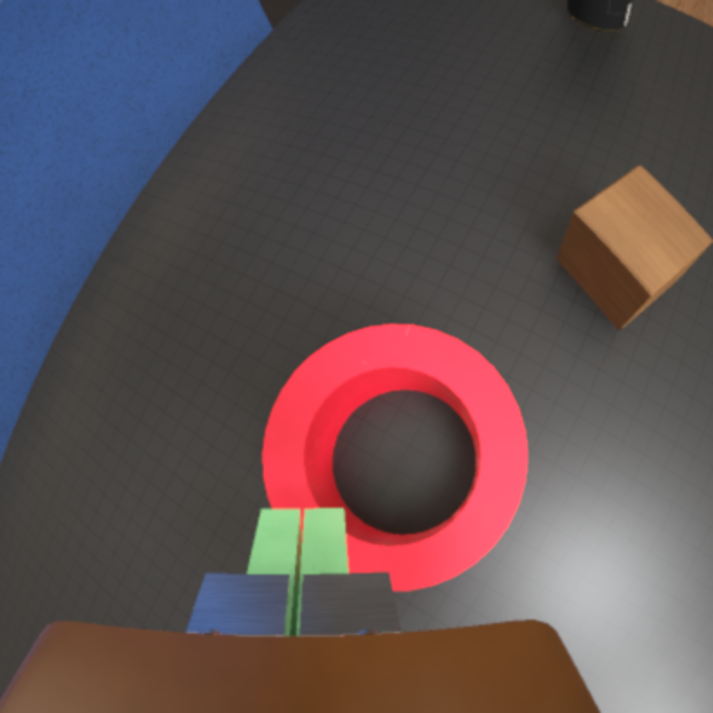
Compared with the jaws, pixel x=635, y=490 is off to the right.
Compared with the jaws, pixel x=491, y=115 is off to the right.
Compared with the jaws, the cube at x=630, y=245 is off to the right.
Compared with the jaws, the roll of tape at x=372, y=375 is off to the right.
